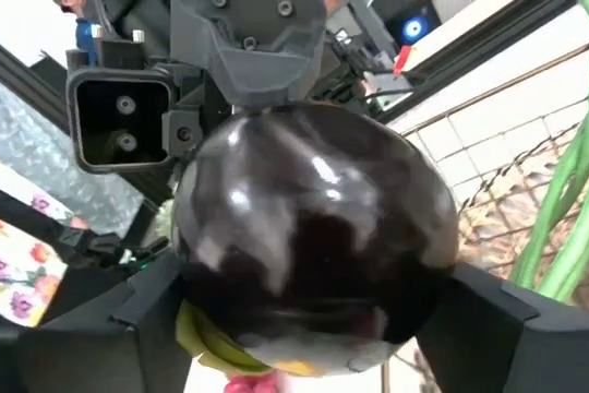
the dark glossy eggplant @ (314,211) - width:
6 cm
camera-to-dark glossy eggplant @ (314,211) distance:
6 cm
